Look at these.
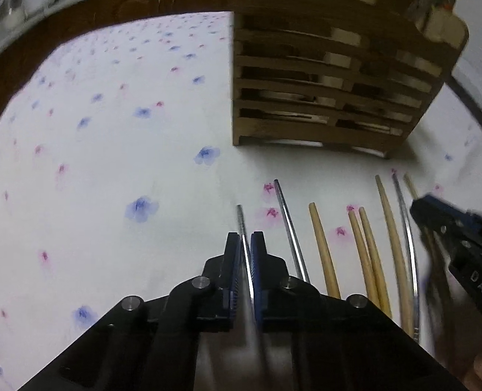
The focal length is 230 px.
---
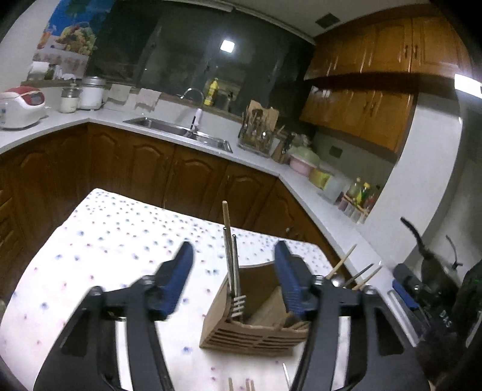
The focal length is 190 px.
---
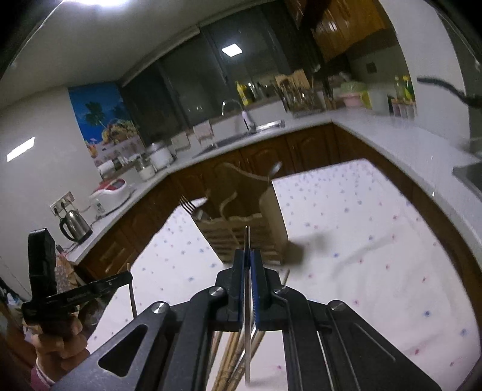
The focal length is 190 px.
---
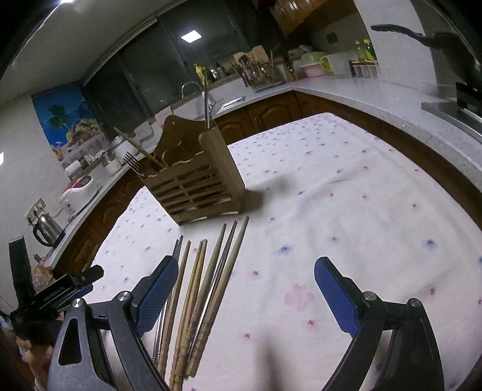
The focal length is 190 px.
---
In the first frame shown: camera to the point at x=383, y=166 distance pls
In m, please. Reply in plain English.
Roughly 0.164 m from the viewpoint.
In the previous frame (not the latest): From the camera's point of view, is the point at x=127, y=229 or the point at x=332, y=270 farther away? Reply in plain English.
Farther: the point at x=127, y=229
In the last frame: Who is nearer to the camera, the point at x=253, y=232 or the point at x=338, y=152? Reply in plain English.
The point at x=253, y=232 is in front.
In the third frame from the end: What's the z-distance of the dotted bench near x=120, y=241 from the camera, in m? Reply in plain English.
I'd estimate 0.343 m.
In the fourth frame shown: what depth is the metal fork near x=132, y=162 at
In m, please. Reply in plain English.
About 0.266 m from the camera.
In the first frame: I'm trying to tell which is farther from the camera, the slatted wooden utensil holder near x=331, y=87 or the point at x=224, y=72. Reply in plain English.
That's the point at x=224, y=72.
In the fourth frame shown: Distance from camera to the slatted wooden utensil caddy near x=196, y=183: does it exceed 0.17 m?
yep
